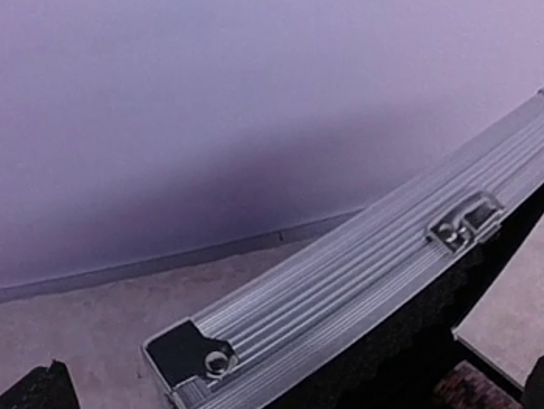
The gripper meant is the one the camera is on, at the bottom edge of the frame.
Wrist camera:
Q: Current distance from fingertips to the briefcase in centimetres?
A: 3.8 cm
